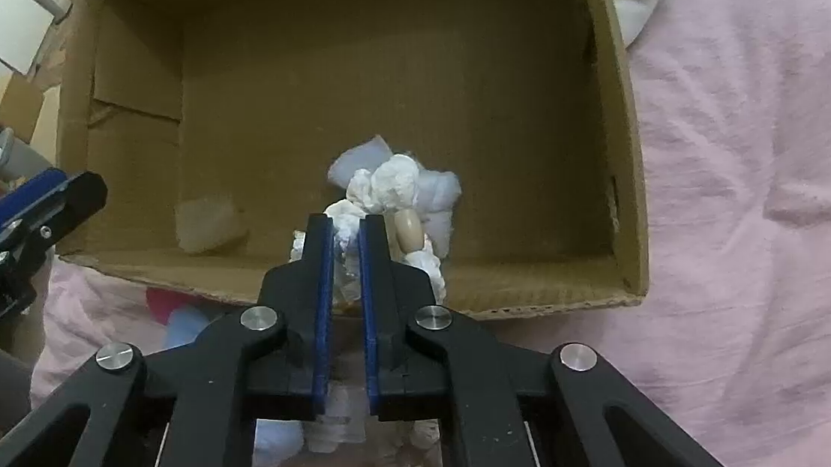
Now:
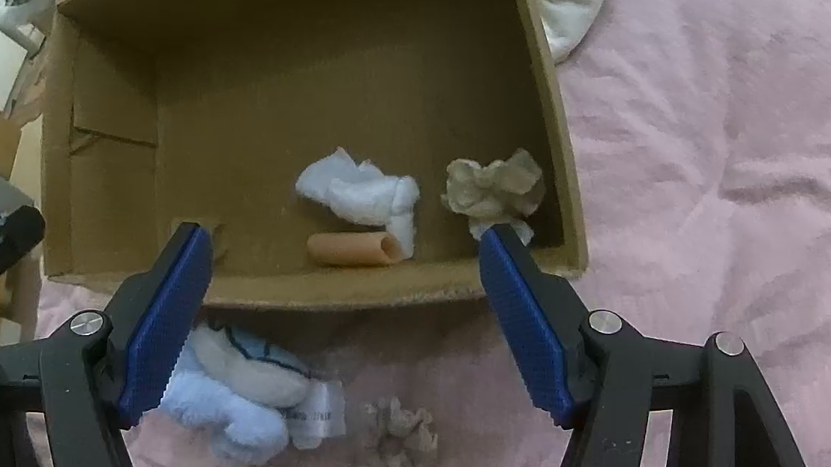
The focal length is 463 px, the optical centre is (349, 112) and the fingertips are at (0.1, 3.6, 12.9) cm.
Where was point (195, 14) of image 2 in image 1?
out of view
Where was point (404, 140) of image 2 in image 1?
[443, 132]
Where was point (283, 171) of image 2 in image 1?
[313, 156]
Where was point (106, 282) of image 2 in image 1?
[118, 264]
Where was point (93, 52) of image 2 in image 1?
[116, 21]
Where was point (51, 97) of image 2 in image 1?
[71, 66]
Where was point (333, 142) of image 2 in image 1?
[370, 129]
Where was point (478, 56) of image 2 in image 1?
[529, 47]
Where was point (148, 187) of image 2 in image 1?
[170, 164]
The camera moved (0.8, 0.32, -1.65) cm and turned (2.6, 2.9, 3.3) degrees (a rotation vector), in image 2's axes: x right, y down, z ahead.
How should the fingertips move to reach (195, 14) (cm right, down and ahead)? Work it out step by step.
In image 1: out of view, so can't triangulate
Depth by eye ~ 30.6 cm
Right of the camera ~ -10.8 cm
Down from the camera ~ -6.9 cm
From the fingertips = (right, down, depth) - fingertips = (-10.8, -6.9, 30.6) - (0.1, 3.6, 12.9) = (-10.9, -10.5, 17.7) cm
Would the fingertips close on that exact spot? no
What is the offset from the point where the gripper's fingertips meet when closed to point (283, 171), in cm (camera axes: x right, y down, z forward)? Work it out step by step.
In image 1: (313, 156)
Lens distortion: small
With the camera's turn undone = (313, 156) rotated by (-2.6, -2.9, -3.3) degrees = (292, 180)
Shift in x = 292 - 283 = 9 px, too small to triangulate
Depth by eye ~ 28.1 cm
Right of the camera = (x - centre x) * depth / focal length = (283 - 349) * 28.1 / 463 = -4.0 cm
Down from the camera = (y - centre y) * depth / focal length = (171 - 112) * 28.1 / 463 = 3.6 cm
From the fingertips = (right, down, depth) - fingertips = (-4.0, 3.6, 28.1) - (0.1, 3.6, 12.9) = (-4.1, 0.0, 15.2) cm
Would the fingertips close on that exact spot? no
